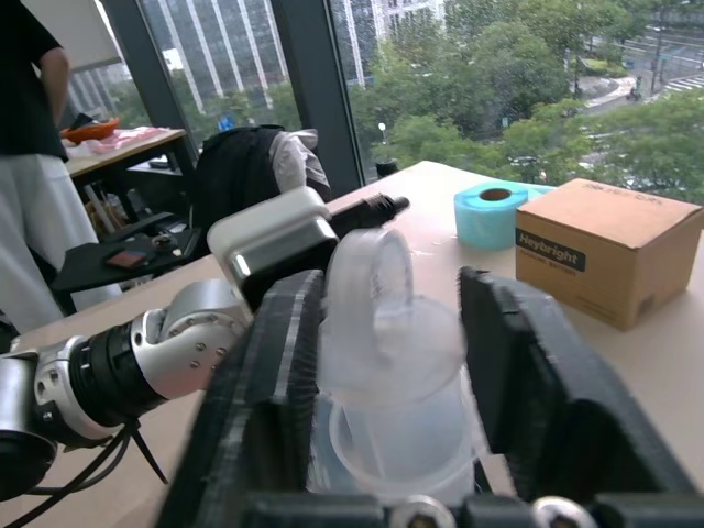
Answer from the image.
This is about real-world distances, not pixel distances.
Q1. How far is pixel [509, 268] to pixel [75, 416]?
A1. About 434 mm

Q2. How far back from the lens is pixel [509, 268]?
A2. About 499 mm

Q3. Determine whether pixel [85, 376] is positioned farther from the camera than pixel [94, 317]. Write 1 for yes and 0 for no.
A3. 0

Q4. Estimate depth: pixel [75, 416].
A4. About 248 mm

